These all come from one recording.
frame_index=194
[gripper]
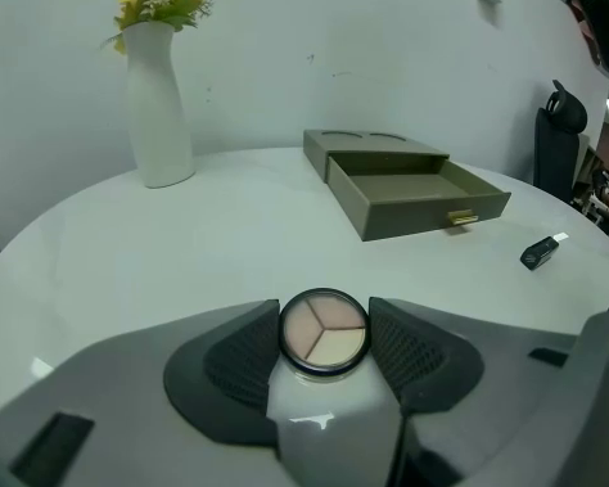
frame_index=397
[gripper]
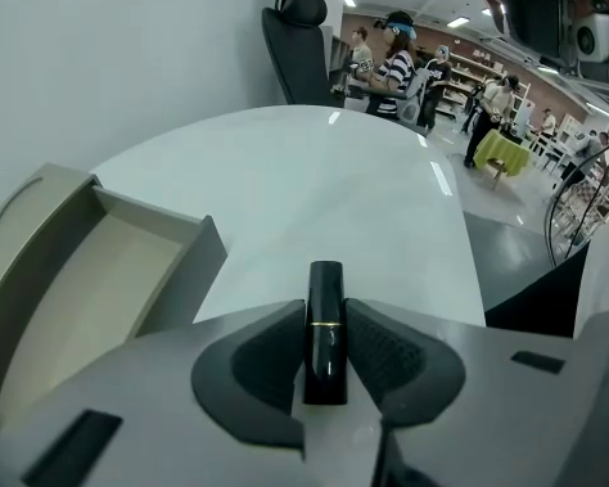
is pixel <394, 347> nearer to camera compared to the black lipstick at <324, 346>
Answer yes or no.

Yes

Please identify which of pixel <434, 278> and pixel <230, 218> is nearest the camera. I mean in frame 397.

pixel <434, 278>

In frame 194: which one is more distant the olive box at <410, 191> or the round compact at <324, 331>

olive box

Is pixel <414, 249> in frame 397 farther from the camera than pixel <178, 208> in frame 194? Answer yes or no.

No

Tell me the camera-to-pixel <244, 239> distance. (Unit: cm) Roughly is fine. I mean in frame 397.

16

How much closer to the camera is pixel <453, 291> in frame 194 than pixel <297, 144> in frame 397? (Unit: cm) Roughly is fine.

13

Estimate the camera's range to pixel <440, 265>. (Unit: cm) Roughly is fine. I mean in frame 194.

15

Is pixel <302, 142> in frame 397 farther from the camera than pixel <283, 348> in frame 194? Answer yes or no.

Yes

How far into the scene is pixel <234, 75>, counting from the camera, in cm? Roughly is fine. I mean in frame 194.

34

